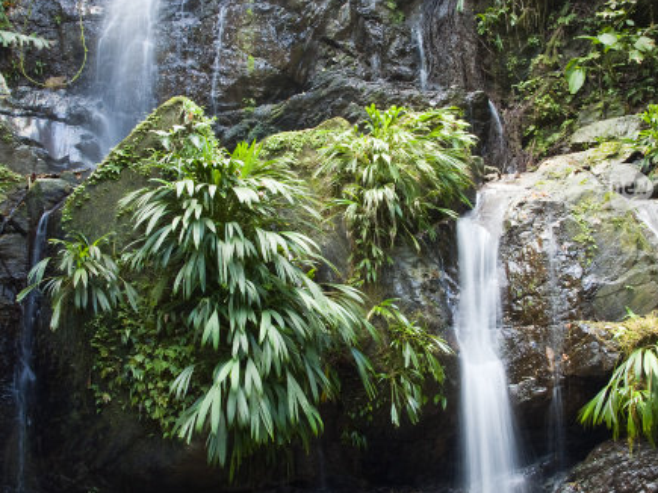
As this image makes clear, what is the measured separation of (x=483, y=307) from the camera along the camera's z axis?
5.76 m

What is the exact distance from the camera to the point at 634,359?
479cm

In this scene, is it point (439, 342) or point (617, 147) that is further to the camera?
point (617, 147)

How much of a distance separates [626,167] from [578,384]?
9.40 feet

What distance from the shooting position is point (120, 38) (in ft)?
31.9

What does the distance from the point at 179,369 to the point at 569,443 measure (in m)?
3.13

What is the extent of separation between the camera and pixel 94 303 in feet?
16.8

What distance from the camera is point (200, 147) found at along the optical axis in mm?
5171

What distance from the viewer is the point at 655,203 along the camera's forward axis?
642cm

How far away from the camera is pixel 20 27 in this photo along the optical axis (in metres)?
9.54

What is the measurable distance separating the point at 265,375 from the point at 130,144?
2661 millimetres

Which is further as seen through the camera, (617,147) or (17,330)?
(617,147)

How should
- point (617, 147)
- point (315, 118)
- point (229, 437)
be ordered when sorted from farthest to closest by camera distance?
1. point (315, 118)
2. point (617, 147)
3. point (229, 437)

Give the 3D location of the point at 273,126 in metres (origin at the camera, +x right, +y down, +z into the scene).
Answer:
(-0.76, -1.64, 8.66)

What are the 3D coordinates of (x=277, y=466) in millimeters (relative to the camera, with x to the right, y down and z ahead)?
(-398, 1702, 5223)

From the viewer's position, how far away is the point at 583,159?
7284 mm

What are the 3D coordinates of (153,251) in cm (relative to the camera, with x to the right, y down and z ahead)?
(-131, 3, 485)

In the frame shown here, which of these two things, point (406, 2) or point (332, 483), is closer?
point (332, 483)

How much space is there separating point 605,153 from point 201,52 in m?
5.85

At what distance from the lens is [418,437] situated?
5.37m

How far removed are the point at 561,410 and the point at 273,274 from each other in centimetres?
257

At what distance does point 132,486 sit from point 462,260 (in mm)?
3378

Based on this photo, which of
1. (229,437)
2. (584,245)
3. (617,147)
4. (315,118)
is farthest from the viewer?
(315,118)
